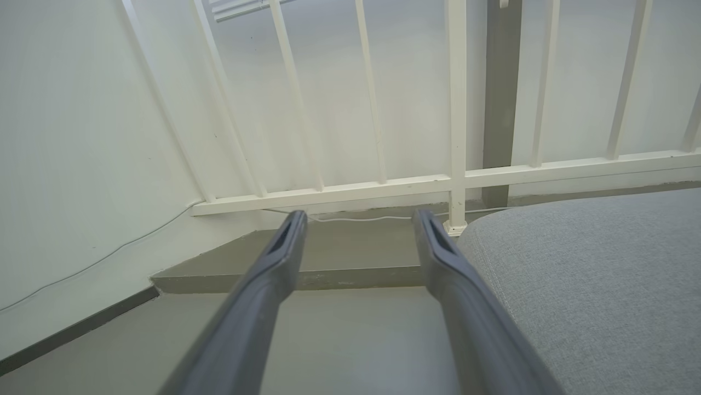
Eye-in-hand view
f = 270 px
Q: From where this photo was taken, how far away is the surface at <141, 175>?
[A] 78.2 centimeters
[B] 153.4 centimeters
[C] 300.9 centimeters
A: A
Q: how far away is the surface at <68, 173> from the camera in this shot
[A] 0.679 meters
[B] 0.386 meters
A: A
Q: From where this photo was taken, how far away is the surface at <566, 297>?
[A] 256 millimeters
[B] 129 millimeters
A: A
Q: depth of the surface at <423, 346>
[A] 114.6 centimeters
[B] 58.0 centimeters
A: B
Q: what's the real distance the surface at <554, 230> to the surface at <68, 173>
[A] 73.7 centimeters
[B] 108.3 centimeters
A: B
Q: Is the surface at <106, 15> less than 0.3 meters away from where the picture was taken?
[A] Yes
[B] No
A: B
